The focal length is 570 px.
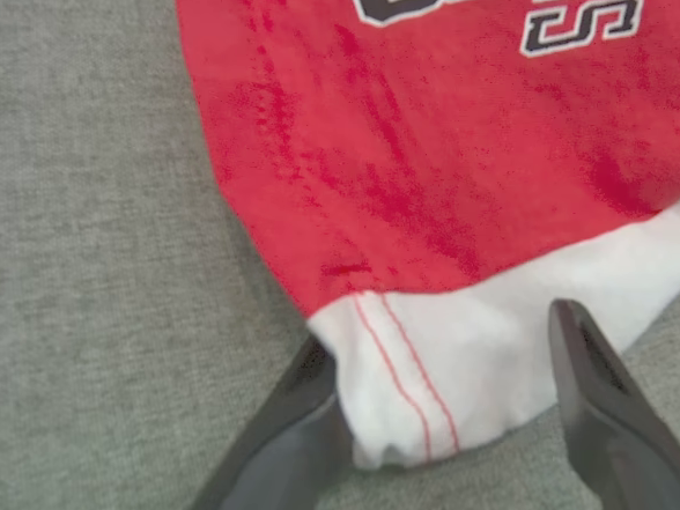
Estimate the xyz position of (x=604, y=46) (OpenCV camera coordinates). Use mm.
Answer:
(54, -43, 110)

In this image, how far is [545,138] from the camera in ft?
0.36

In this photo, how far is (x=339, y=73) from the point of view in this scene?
0.370 feet

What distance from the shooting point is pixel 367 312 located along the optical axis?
0.318 ft

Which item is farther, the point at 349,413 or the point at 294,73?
the point at 294,73

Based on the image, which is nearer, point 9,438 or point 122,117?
point 9,438

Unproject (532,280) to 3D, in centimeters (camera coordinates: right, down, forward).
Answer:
(3.8, 0.5, 10.7)

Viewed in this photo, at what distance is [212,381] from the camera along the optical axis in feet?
0.32

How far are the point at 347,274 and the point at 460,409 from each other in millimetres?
31

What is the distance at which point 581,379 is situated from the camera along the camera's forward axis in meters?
0.08

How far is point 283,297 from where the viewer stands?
0.11 m

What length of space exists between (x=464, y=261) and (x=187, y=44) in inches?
2.54

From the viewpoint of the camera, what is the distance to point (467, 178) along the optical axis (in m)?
0.11

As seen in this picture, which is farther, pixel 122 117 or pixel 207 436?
pixel 122 117

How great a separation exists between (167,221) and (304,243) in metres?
0.03

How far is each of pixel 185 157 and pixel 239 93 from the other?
0.069ft

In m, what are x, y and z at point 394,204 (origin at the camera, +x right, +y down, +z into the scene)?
(0.011, -0.010, 0.109)

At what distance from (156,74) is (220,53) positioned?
30 millimetres

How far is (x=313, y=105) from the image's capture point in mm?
111

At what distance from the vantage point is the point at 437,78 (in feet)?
0.36

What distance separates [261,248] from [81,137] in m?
0.05
